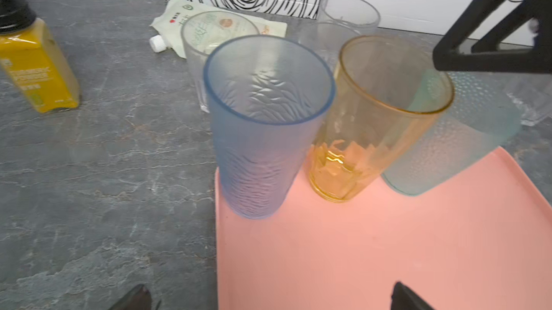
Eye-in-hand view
1. In the photo, is the yellow bottle further right or further left than the salmon-pink tray located at (477,243)?
A. left
B. right
A.
2. Would the fingertips end up beyond the salmon-pink tray located at (477,243) if the gripper moved forward exactly 2 inches?
A. Yes
B. No
B.
3. The salmon-pink tray located at (477,243) doesn't move. Which direction in the frame, up or down, does the yellow bottle have to travel to reach it?
A. up
B. down
B.
